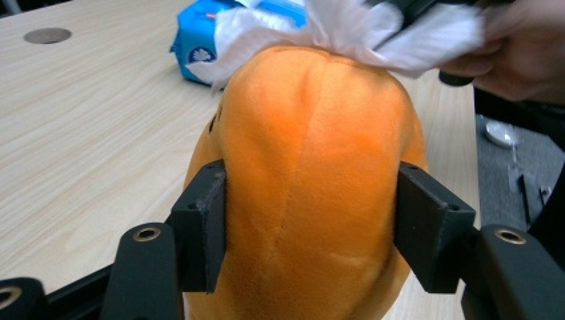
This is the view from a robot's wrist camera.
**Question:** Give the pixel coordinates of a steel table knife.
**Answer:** steel table knife not found

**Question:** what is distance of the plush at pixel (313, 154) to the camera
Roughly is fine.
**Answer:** about 0.08 m

